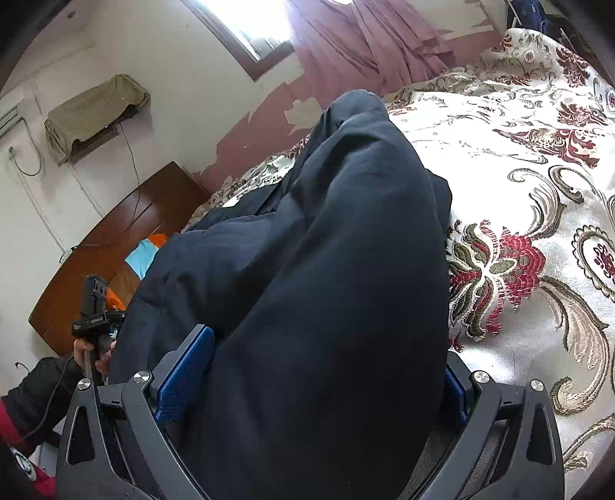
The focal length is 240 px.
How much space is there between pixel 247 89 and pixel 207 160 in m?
0.611

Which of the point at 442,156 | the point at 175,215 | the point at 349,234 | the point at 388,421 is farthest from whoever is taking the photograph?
the point at 175,215

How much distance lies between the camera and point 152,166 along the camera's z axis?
51.75 inches

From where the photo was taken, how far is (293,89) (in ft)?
3.181

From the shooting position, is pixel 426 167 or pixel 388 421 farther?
pixel 426 167

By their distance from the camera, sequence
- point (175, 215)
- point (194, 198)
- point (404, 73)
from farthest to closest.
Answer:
point (194, 198)
point (175, 215)
point (404, 73)

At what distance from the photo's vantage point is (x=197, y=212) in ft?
4.562

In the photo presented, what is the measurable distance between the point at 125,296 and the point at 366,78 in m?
1.465

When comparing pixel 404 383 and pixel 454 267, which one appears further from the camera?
pixel 454 267

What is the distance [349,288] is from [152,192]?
5.344 feet

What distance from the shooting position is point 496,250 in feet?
0.296

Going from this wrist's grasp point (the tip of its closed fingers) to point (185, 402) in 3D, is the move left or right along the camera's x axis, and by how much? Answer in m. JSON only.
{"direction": "left", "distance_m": 0.052}

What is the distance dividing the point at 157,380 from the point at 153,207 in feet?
5.067

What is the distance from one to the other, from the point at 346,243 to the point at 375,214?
0.015 metres

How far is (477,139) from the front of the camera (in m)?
0.166

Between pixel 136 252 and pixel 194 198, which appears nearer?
pixel 136 252

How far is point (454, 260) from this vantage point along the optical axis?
105 millimetres

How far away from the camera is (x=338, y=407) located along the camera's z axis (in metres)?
0.066

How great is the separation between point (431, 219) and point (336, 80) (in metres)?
1.097

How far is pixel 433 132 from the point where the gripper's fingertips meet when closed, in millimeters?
251

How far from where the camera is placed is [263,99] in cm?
104.5

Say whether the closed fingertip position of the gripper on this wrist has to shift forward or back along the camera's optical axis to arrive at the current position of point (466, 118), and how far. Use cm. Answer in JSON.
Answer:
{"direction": "forward", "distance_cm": 9.2}

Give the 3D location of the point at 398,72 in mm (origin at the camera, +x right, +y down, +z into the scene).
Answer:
(375, -783, 707)

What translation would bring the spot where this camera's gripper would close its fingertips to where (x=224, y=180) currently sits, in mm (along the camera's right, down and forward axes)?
(-593, -598, 1405)

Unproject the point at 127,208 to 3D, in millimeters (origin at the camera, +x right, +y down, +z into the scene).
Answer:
(-1097, -314, 1110)

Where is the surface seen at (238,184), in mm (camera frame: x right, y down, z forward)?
(-357, -385, 1135)

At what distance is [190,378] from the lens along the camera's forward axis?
83 millimetres
